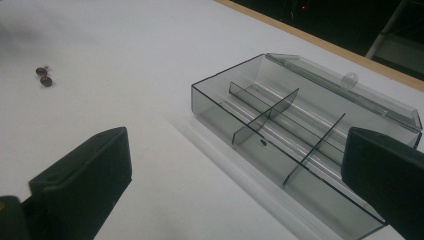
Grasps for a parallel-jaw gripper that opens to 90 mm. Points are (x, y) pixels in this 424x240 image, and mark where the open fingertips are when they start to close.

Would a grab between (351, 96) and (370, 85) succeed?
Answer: Yes

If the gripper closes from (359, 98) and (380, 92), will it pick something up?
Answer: Yes

